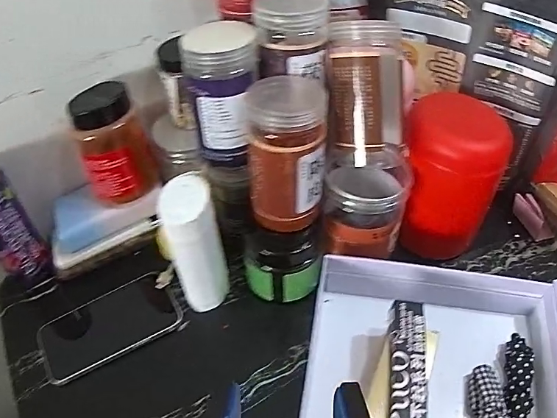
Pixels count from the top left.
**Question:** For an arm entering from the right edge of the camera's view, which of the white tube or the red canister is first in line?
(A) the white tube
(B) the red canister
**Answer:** B

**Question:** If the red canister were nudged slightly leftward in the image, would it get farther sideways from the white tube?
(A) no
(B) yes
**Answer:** A

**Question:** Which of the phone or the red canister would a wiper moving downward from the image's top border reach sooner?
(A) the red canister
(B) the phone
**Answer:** A

